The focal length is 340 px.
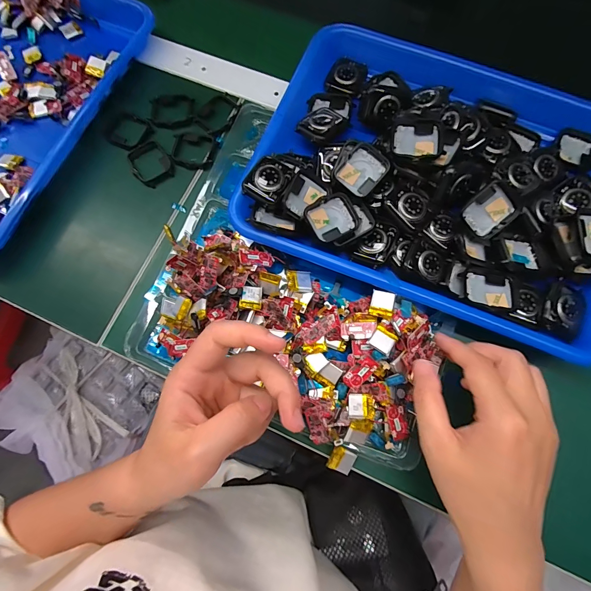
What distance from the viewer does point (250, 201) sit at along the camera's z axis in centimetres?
29.1

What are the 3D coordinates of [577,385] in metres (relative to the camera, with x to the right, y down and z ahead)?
(0.245, 0.078, 0.291)

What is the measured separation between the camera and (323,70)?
0.335 metres

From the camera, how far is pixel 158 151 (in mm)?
345

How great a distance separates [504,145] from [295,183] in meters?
0.191

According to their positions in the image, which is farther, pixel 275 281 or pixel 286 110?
pixel 286 110

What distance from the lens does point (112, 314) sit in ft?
1.028

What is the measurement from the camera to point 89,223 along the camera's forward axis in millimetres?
339

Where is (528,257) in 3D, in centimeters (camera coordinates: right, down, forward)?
(19.7, -3.2, 28.4)

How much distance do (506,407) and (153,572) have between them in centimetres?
23.2

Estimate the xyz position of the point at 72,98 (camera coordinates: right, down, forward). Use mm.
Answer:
(-230, -202, 345)

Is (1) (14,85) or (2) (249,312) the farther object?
(1) (14,85)

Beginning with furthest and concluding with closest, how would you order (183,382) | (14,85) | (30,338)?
(30,338) → (14,85) → (183,382)

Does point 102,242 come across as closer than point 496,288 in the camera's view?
No

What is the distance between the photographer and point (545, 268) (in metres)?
0.282

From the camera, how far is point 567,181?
0.973 ft

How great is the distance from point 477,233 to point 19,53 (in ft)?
1.693

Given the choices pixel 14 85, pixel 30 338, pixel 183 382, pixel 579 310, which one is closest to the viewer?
pixel 183 382

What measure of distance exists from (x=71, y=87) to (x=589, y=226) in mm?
504

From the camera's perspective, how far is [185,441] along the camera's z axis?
7.11 inches

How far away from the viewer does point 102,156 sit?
0.354m

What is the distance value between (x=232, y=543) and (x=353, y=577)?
0.473 feet

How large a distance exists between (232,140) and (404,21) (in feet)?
2.744
